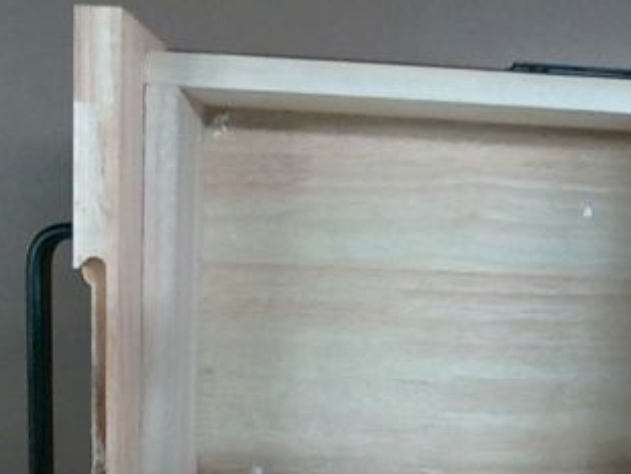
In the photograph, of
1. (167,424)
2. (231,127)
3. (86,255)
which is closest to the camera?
(86,255)

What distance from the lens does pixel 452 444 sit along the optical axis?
39.1 cm

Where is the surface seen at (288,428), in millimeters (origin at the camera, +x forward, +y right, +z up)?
(392, -14, -97)

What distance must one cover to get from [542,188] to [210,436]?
20.5 centimetres

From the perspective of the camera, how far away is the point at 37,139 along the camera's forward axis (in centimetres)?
60.2

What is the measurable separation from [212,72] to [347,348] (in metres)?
0.150

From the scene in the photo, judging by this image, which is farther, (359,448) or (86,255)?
(359,448)

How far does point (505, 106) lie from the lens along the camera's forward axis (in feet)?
1.055

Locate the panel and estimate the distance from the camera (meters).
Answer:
(117, 334), 0.291 meters

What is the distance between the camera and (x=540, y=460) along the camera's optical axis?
0.391 m

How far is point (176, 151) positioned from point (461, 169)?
0.460 feet

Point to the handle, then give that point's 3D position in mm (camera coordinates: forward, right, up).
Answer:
(39, 416), at (342, -119, -78)

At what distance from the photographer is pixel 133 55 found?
29.7 cm

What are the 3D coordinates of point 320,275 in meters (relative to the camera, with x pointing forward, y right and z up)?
(0.388, 0.003, -0.020)

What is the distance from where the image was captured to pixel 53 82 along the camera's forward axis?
0.600m

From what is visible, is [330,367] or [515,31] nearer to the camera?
[330,367]

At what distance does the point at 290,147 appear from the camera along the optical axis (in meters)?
0.385

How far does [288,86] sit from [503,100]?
8.5 cm

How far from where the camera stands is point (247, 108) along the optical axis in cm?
36.1

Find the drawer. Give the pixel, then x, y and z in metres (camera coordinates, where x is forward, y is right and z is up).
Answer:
(452, 436), at (0.391, 0.070, -0.102)
